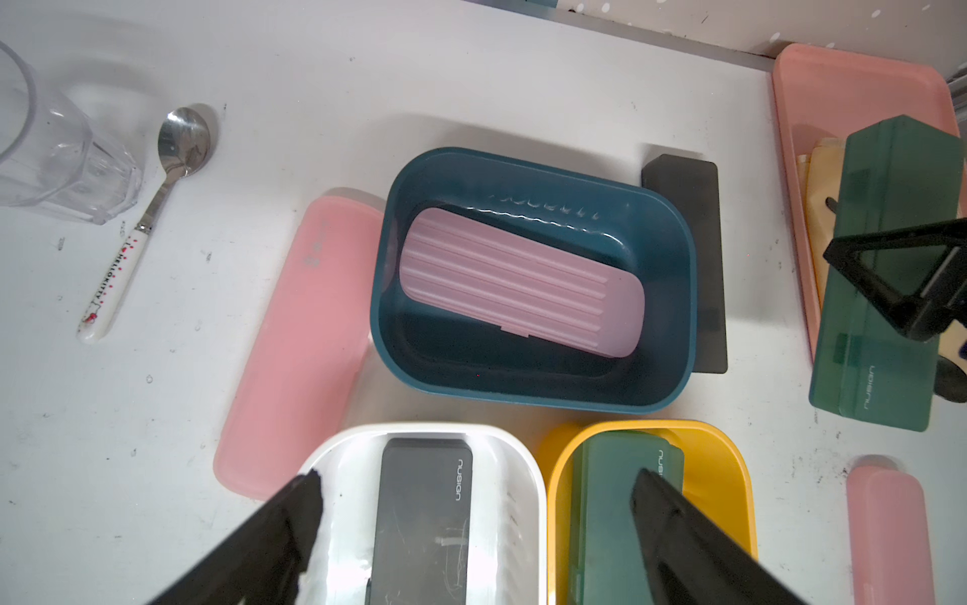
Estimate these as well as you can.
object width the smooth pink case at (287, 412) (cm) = 7.8
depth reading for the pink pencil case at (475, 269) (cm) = 27.8
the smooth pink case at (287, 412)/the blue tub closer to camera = smooth pink case
